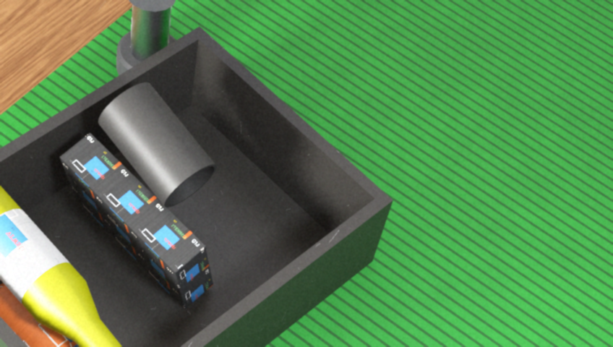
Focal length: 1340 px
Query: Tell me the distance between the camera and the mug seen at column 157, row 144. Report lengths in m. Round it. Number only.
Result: 1.3
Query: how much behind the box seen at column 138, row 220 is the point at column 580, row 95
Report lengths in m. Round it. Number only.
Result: 0.3
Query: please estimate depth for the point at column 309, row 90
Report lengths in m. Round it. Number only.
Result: 1.6
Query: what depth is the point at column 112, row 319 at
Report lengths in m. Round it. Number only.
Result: 1.4
